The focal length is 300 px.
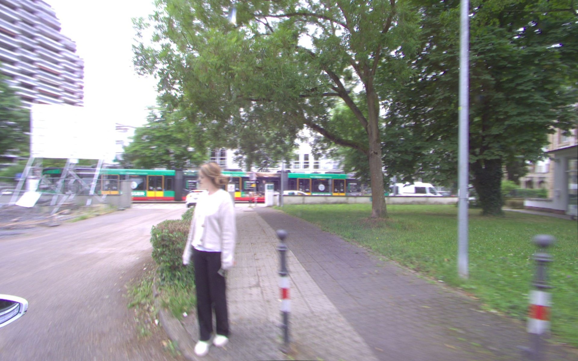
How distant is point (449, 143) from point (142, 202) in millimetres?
29096

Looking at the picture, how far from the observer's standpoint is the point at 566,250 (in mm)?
6224

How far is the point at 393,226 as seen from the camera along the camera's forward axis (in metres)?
9.78

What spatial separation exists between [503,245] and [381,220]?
4061mm

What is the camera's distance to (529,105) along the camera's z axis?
12.0 m

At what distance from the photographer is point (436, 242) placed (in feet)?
22.9

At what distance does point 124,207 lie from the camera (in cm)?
2124

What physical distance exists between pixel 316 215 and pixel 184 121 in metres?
6.92

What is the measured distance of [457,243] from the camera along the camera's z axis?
6.86 m

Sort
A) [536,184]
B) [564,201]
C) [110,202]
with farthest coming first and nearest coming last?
[536,184]
[110,202]
[564,201]

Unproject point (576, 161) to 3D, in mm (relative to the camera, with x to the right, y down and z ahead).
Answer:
(18902, -1586, 19486)

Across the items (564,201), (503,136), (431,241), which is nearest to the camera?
(431,241)

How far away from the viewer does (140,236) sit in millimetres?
9557

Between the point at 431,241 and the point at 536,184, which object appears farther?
the point at 536,184

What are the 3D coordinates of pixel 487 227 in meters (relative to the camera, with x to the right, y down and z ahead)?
(6.50, 1.31, 9.69)

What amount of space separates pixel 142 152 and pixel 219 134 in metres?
30.8

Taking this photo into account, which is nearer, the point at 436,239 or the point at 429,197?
the point at 436,239

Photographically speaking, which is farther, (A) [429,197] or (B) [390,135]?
(A) [429,197]

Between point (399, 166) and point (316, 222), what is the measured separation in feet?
28.1

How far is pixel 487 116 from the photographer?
561 inches

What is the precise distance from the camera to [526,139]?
11413mm

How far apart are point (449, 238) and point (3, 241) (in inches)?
500

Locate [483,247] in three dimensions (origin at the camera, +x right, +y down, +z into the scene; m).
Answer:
(4.20, 1.28, 6.39)
